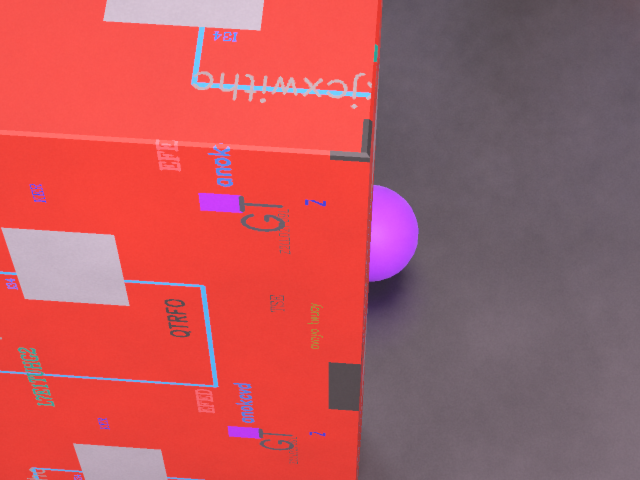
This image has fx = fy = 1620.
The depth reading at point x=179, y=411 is 50 centimetres.
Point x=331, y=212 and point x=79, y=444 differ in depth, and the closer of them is point x=331, y=212.
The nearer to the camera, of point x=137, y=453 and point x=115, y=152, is point x=115, y=152.
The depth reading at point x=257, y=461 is 53 centimetres.
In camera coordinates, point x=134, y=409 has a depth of 50 centimetres.
